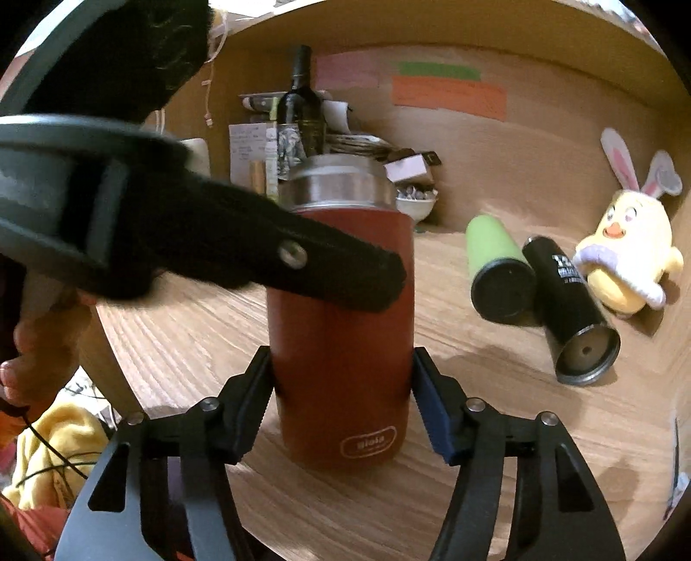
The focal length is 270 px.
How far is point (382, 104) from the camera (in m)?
0.42
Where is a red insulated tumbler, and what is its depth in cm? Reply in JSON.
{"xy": [341, 345], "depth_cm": 8.8}
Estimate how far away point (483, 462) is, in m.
0.05
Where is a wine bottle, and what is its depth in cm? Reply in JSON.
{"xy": [302, 111], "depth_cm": 32.0}
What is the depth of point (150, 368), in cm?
15.8
